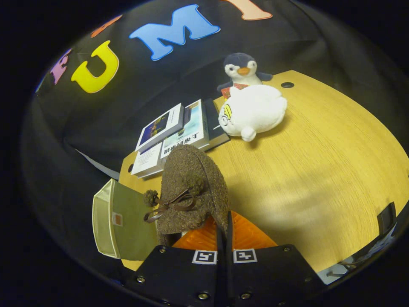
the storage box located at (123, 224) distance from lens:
0.271 m
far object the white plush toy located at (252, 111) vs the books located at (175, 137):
the books
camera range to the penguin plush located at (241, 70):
0.316 m
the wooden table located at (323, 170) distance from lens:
0.208 m
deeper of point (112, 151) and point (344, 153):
point (112, 151)
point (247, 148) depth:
0.354 m
